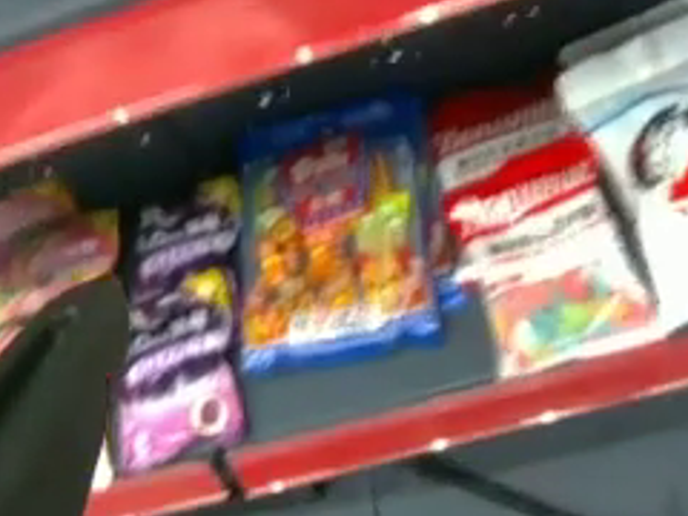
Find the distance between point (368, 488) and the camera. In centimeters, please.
It's about 108.3 centimeters away.
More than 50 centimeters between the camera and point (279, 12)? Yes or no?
No.
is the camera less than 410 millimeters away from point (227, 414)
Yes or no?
No.
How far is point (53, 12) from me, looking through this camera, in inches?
Roughly 15.1 inches from the viewpoint.
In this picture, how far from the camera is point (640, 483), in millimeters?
981 millimeters.
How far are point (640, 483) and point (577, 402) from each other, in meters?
I'd say 0.355 meters.
